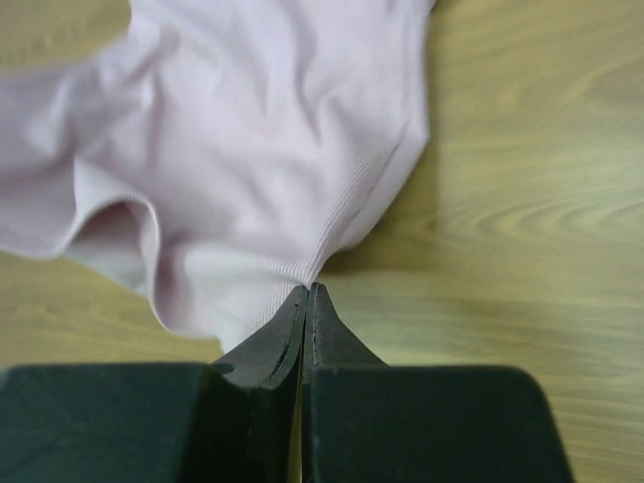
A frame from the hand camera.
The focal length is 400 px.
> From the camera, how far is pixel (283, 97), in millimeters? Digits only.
268
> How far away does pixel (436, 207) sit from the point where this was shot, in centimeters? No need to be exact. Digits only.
24
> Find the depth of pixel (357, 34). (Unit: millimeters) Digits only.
253
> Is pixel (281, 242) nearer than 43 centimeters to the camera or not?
yes
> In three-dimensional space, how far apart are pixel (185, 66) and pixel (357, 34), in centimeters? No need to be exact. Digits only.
14
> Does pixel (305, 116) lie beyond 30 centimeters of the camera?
no
